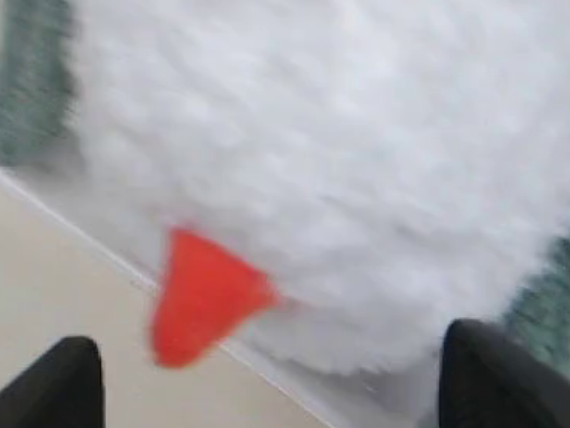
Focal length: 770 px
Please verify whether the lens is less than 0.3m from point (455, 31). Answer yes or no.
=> Yes.
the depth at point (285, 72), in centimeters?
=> About 12.1cm.
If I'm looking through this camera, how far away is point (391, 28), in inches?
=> About 4.7in.
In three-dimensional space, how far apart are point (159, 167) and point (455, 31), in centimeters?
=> About 5.3cm.
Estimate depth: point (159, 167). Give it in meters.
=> About 0.130m.
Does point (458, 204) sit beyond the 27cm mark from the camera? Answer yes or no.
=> No.
